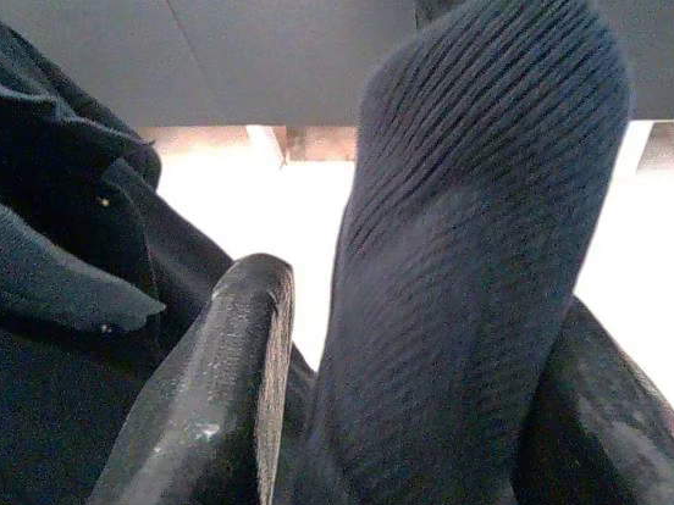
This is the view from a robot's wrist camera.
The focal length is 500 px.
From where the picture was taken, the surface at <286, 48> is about 737 mm away.
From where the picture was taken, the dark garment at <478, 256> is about 58 mm away.
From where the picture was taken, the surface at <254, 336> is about 67 mm away.
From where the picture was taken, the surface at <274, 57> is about 758 mm away.
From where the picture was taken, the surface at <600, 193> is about 60 mm away.
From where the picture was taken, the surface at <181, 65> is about 818 mm away.
